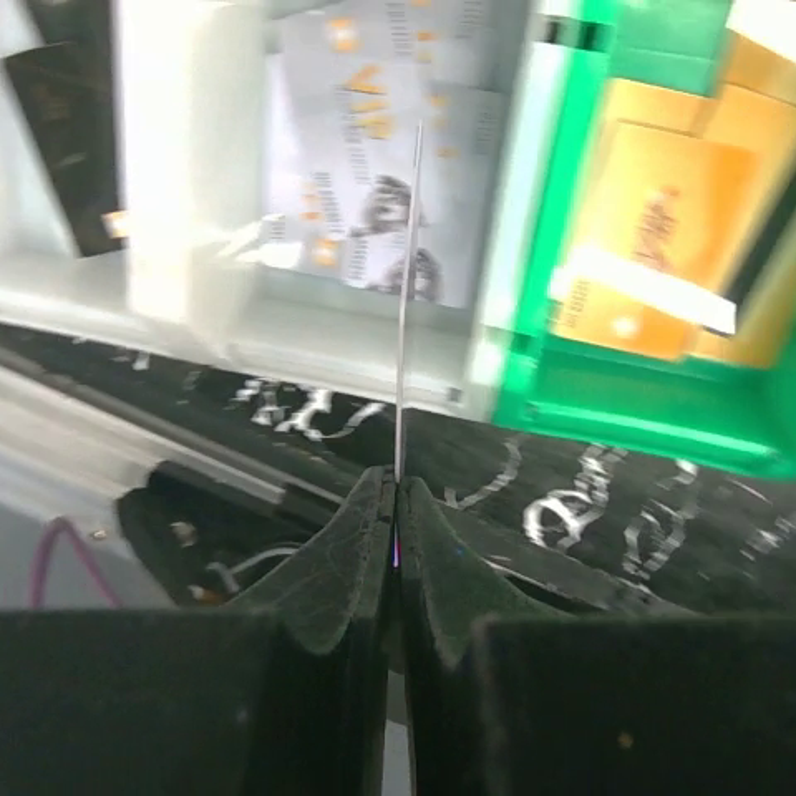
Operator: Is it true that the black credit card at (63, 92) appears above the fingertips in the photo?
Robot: Yes.
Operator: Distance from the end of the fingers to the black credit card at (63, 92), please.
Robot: 24.7 centimetres.
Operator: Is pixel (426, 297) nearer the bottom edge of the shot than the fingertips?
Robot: No.
